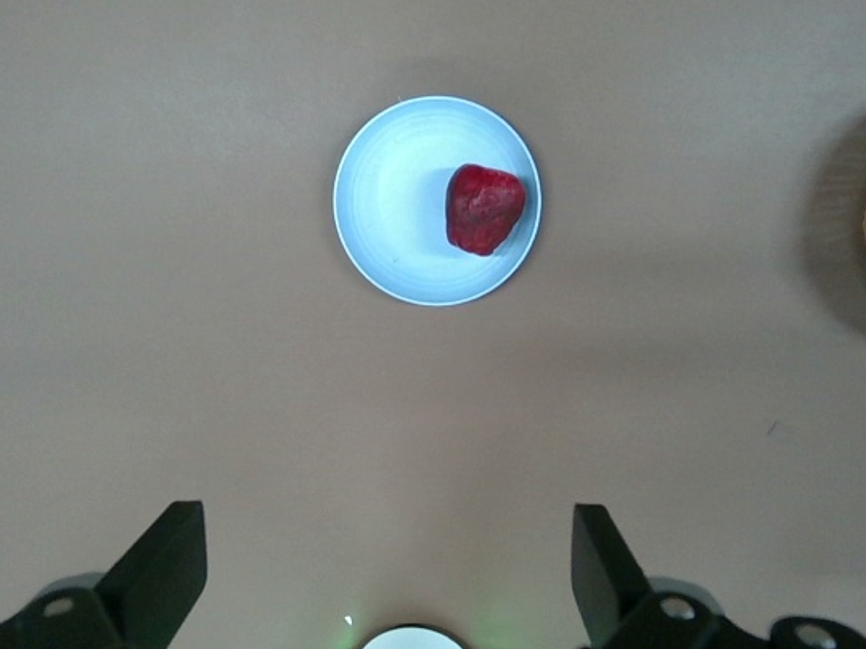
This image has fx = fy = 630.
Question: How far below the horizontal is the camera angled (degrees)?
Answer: 76°

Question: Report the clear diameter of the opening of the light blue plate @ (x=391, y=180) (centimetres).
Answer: 18.8 cm

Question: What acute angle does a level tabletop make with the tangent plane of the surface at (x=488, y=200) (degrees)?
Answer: 9°

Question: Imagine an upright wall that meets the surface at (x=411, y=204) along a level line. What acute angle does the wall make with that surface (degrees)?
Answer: 90°

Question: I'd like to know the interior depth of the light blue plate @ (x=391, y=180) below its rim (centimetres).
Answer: 1.9 cm

